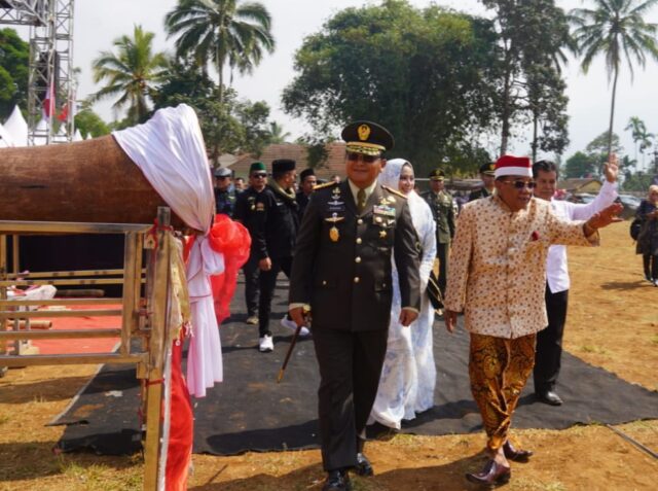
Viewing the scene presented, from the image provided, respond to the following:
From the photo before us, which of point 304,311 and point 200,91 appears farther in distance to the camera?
point 200,91

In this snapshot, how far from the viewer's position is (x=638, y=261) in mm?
13984

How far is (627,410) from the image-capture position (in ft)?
14.3

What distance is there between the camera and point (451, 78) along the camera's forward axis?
2655 centimetres

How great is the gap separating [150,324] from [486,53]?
27.0 m

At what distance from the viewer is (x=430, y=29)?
25.9 metres

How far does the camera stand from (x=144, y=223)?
8.48ft

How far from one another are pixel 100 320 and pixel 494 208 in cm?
558

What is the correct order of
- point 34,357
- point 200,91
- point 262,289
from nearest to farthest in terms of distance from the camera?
point 34,357
point 262,289
point 200,91

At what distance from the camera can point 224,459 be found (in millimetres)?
3518

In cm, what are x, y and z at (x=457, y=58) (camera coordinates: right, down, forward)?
(558, -815, 2636)

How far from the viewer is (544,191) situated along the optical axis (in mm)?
4289

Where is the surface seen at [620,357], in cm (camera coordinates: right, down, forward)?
(286, 110, 593)

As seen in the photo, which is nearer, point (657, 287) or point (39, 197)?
point (39, 197)

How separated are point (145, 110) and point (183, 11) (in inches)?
215

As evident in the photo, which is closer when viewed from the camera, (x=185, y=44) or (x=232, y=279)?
(x=232, y=279)

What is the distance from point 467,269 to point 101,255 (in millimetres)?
4351

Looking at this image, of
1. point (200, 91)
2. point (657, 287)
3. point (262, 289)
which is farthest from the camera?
point (200, 91)

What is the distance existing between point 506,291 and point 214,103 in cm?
2452

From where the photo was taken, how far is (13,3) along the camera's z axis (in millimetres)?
16797

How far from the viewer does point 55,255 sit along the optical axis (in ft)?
20.6

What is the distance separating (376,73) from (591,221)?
23.8 meters

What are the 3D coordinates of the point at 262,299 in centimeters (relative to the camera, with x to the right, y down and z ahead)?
(-65, 52, 591)
